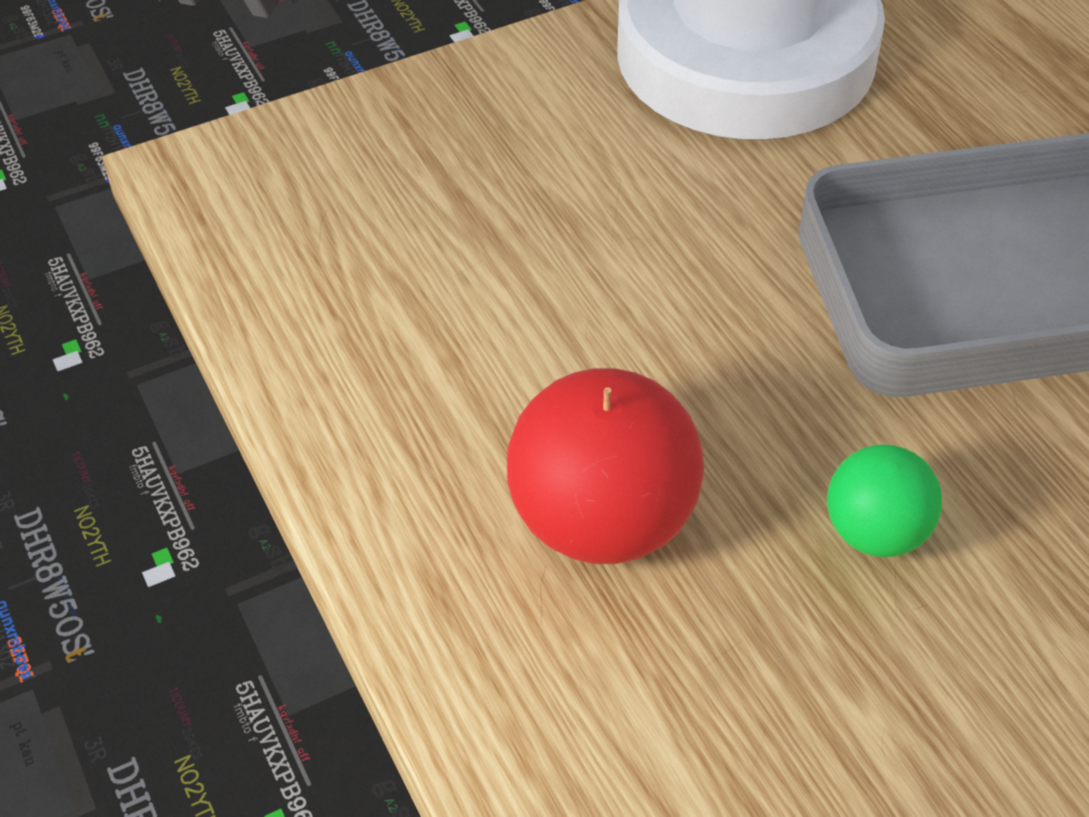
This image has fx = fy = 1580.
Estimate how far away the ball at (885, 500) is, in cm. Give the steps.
Real size: about 4.2 cm
Endpoints: (834, 526), (935, 475)
Size in pixels = sqrt((935 - 834)^2 + (526 - 475)^2) = 113 px
Distance from the camera = focal length * real size / size in pixels = 1580 * 4.2 / 113 = 58.7 cm
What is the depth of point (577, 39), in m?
0.813
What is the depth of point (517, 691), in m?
0.574
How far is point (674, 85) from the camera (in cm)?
74.9
